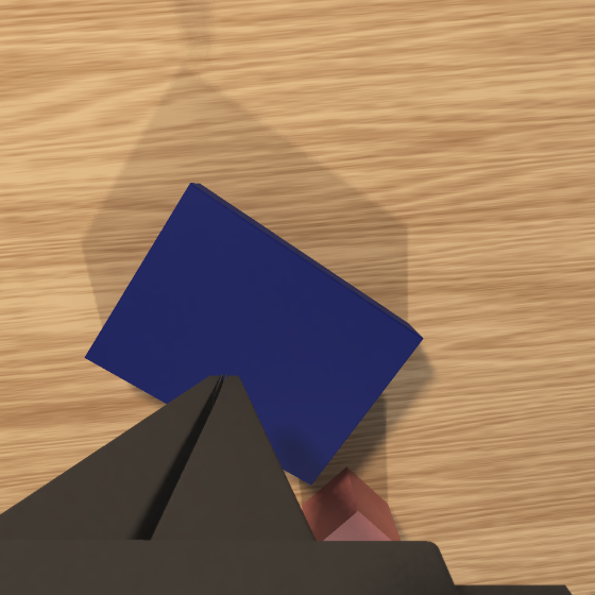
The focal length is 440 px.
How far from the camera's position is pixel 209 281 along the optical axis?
19.2 centimetres

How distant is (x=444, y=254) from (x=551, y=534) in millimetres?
188

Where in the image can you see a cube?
[349,511]

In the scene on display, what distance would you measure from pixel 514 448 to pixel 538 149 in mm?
162

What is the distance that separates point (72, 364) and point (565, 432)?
271 mm

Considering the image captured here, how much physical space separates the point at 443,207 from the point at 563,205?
0.060 meters

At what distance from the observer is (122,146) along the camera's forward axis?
0.660 feet

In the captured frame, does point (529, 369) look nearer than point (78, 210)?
No

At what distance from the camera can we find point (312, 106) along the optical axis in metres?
0.201

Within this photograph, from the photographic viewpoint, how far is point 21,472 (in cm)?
23.8

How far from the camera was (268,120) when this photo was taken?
20.1 cm

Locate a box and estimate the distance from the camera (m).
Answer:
(254, 329), 0.198 m

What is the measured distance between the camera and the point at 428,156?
209 millimetres

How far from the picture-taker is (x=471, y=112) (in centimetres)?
20.5

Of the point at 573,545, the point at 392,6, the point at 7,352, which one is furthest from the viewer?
the point at 573,545

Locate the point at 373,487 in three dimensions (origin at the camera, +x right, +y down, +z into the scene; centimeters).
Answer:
(4.3, 10.8, 25.0)

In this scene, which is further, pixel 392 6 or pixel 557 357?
pixel 557 357

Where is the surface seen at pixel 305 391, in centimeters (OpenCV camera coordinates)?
(0.4, 4.4, 20.6)

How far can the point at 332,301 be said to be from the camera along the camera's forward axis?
19.6 centimetres
